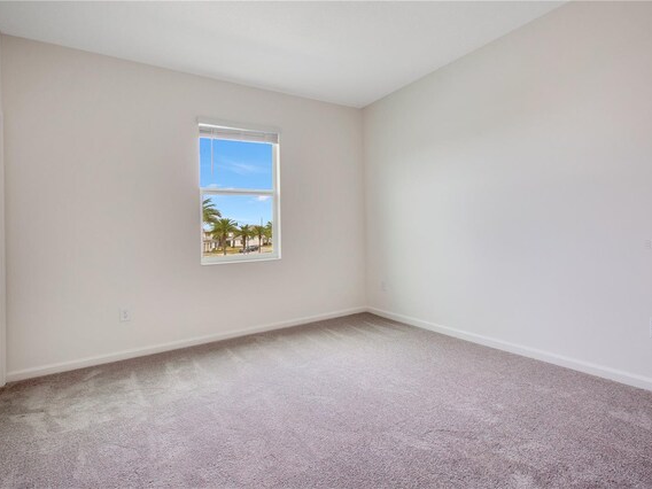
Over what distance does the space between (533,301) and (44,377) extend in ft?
12.9

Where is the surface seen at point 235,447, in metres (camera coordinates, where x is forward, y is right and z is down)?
(1.75, -0.46, 1.02)

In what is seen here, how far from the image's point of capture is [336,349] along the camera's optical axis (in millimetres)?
3214

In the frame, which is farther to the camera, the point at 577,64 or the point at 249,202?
the point at 249,202

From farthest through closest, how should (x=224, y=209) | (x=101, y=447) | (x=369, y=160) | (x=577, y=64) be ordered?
1. (x=369, y=160)
2. (x=224, y=209)
3. (x=577, y=64)
4. (x=101, y=447)

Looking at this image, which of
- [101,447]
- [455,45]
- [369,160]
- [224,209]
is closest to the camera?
[101,447]

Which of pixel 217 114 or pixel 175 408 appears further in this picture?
pixel 217 114

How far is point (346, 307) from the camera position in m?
4.47

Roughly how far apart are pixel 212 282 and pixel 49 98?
2.03 meters

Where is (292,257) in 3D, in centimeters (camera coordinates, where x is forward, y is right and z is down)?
(401, -39, 15)

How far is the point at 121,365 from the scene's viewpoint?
2870 millimetres

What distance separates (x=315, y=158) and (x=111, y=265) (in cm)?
242

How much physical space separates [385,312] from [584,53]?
3055mm

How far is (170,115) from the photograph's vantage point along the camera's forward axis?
10.7 feet

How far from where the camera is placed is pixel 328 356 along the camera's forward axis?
304 cm

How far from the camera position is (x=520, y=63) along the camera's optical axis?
2873 millimetres

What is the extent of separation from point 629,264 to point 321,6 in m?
2.74

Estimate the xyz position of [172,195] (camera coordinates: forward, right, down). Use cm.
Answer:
(327, -145, -46)

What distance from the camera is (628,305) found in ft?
7.79

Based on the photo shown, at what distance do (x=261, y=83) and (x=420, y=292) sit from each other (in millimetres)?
2816

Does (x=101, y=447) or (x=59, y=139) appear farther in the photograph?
(x=59, y=139)

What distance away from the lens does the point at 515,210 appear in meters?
2.96

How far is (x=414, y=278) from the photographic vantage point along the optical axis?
3.92 m
